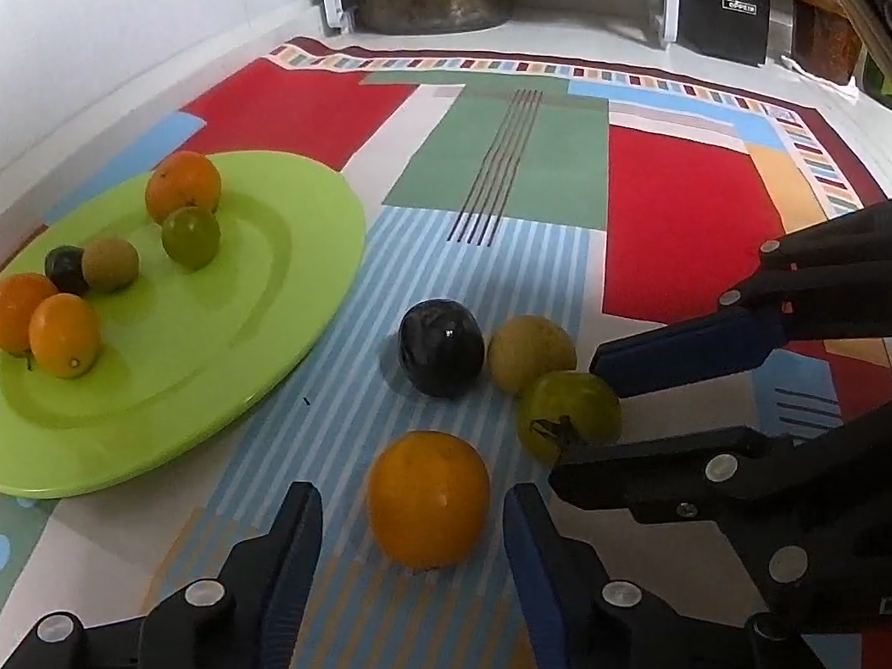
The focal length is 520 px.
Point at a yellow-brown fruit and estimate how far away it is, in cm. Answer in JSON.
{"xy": [532, 351], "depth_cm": 15.1}
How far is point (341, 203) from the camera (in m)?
0.22
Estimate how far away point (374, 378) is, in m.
0.18
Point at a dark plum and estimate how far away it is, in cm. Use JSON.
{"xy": [442, 346], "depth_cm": 15.5}
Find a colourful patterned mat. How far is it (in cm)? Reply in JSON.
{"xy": [682, 213], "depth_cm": 22.8}
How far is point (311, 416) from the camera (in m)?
0.17
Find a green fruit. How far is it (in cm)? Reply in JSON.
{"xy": [569, 414], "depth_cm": 13.2}
